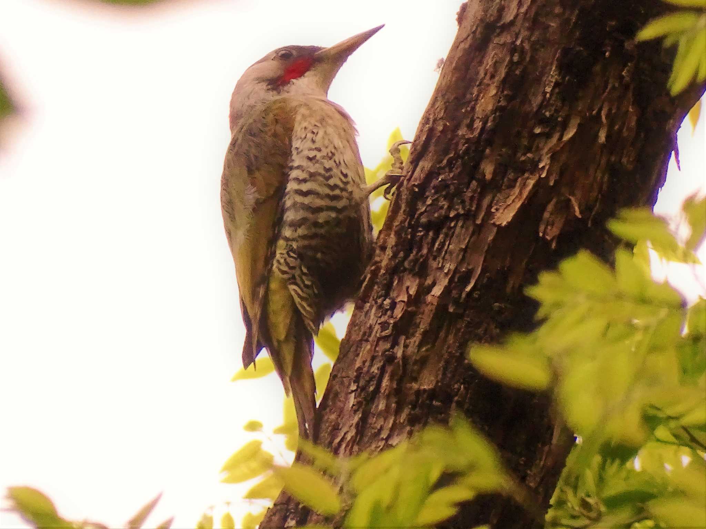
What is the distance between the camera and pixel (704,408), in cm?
34.9cm
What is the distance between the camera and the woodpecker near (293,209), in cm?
61.1cm
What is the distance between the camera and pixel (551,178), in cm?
46.1cm
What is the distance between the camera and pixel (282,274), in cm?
62.0cm
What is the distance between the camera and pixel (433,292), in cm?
47.8cm
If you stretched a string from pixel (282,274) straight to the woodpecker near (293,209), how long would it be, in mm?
43mm
